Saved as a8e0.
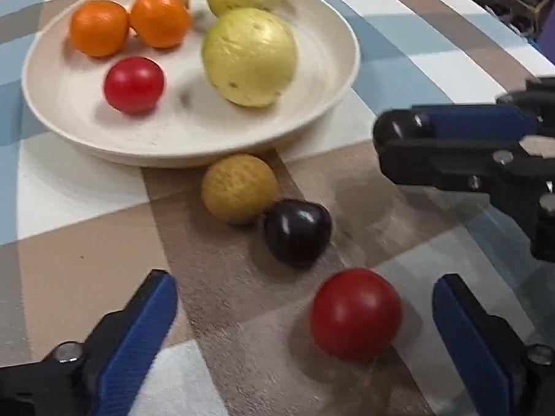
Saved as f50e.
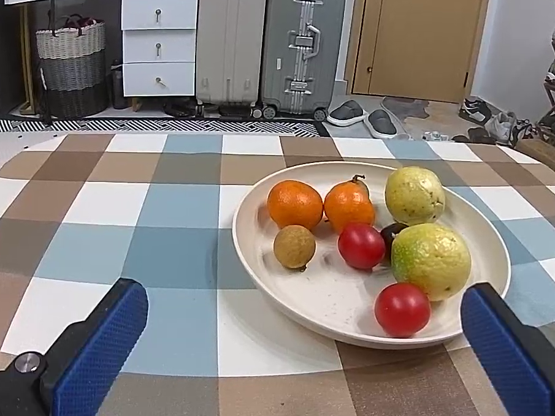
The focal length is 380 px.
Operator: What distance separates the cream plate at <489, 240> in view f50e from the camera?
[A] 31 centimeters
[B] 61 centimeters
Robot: [A]
